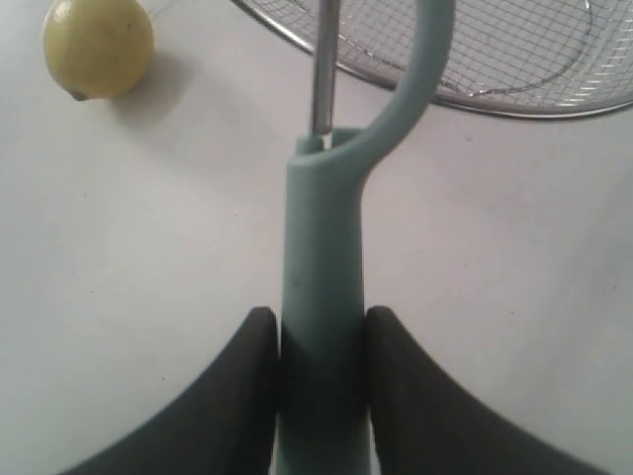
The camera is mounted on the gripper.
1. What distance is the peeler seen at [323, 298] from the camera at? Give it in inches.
~4 inches
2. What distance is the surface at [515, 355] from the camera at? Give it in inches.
~10 inches
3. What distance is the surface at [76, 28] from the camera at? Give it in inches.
~11 inches
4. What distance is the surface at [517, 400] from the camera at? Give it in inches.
~9 inches
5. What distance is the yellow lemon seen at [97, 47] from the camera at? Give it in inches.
~11 inches
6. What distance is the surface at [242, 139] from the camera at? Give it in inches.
~12 inches
